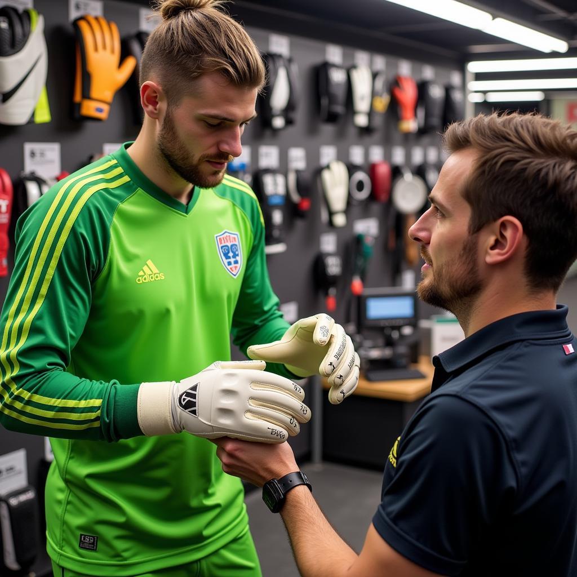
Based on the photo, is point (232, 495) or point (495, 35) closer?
point (232, 495)

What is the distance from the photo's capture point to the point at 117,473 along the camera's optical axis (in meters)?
1.60

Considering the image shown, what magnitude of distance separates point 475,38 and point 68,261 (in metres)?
4.44

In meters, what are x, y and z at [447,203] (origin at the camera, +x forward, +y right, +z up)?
(1.25, 0.28, 0.15)

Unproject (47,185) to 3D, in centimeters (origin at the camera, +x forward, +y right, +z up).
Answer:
(275, -92, 39)

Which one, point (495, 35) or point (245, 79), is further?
point (495, 35)

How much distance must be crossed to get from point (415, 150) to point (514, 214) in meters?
4.41

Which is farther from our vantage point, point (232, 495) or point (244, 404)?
point (232, 495)

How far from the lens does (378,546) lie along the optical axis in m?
1.05

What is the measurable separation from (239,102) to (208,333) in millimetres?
548

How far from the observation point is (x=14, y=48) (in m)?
2.57

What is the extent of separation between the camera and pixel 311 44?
14.1 ft

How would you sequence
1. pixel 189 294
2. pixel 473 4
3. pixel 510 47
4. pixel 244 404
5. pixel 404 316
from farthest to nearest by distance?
pixel 510 47
pixel 404 316
pixel 473 4
pixel 189 294
pixel 244 404

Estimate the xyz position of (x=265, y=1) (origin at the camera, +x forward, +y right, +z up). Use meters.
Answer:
(3.82, -0.12, 1.53)

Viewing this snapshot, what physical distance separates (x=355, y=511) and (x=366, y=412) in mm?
664

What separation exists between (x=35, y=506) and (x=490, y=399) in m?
2.34

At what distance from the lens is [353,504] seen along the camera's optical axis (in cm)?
393

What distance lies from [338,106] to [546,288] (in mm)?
3324

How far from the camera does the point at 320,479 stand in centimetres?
428

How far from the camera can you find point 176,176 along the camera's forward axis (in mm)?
1678

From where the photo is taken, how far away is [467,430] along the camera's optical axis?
1.00m

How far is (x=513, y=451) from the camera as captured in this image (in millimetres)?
1008

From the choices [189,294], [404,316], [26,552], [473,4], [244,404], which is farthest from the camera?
[404,316]
